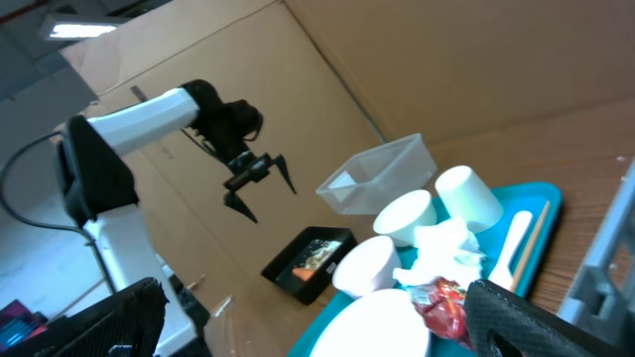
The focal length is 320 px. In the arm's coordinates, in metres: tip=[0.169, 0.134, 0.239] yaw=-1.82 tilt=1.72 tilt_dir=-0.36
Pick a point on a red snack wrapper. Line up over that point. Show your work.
Red snack wrapper: at (438, 297)
Spot straight below the gripper: below the image
Error right in the image ≈ 0.016 m
Error up in the image ≈ 0.239 m
Image right, in the arm's axes = (cos(yaw), sin(yaw)) = (cos(-1.82), sin(-1.82)) = (-0.247, -0.969)
Image up, in the arm's axes = (-sin(yaw), cos(yaw)) = (0.969, -0.247)
Move = error right × image right + error up × image up = 0.016 × (-0.247, -0.969) + 0.239 × (0.969, -0.247) = (0.228, -0.075) m
Target = tip + move = (0.169, 0.134) + (0.228, -0.075) = (0.397, 0.059) m
Length of the move = √(0.228² + (-0.075)²) = 0.240 m
Already lined up (within 0.02 m)? 0.240 ≥ 0.02, so no
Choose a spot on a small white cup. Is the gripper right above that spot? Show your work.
Small white cup: at (362, 276)
Spot straight below the gripper: below the image
Error right in the image ≈ -0.070 m
Error up in the image ≈ 0.385 m
Image right, in the arm's axes = (cos(yaw), sin(yaw)) = (cos(-1.82), sin(-1.82)) = (-0.247, -0.969)
Image up, in the arm's axes = (-sin(yaw), cos(yaw)) = (0.969, -0.247)
Move = error right × image right + error up × image up = -0.070 × (-0.247, -0.969) + 0.385 × (0.969, -0.247) = (0.390, -0.027) m
Target = tip + move = (0.169, 0.134) + (0.390, -0.027) = (0.559, 0.107) m
Length of the move = √(0.390² + (-0.027)²) = 0.391 m
Lined up (within 0.02 m)? 0.391 ≥ 0.02, so no
